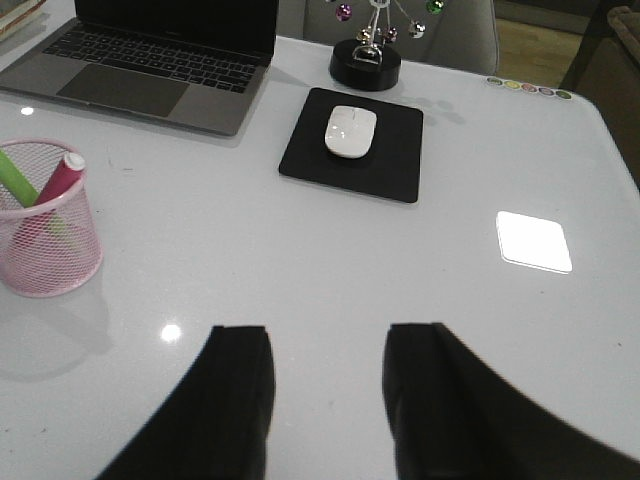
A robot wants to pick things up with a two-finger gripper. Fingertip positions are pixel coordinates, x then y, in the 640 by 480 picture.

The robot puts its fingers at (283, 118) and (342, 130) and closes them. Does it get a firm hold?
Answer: No

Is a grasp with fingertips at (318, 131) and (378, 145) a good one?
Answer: Yes

